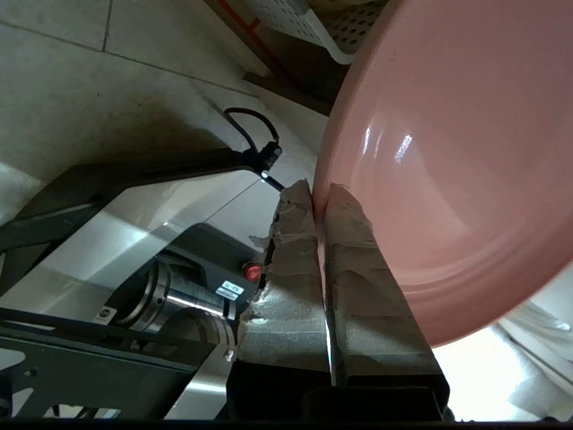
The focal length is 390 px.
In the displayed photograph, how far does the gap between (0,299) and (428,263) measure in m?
0.468

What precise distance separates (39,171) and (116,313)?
257 mm

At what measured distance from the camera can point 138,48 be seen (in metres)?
0.595

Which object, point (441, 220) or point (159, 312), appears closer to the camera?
point (441, 220)

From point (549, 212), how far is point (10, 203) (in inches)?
27.26

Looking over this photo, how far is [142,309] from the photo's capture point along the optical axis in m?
0.568

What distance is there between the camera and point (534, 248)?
20.9 cm

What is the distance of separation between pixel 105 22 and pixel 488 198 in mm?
579

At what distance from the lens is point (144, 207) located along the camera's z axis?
46.2 centimetres

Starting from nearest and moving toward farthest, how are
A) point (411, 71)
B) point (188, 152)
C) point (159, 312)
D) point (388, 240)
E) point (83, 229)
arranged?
point (411, 71), point (388, 240), point (83, 229), point (159, 312), point (188, 152)

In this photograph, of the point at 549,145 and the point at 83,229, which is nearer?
the point at 549,145

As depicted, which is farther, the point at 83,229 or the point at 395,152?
the point at 83,229

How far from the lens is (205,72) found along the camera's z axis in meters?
0.662

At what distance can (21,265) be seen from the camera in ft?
1.460

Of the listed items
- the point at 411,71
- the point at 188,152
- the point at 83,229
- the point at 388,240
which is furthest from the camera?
the point at 188,152

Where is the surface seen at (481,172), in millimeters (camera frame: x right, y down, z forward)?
(97, -21, 192)

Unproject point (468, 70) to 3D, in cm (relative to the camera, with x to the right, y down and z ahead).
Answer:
(7.4, -5.9, 15.7)

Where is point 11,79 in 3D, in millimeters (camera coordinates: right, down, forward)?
(-380, -188, 530)

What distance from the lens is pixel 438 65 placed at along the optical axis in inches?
5.84

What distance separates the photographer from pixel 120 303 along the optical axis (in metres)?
0.541

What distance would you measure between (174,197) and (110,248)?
0.096m

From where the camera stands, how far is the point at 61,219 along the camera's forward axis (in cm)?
43.8

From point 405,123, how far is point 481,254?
0.319ft
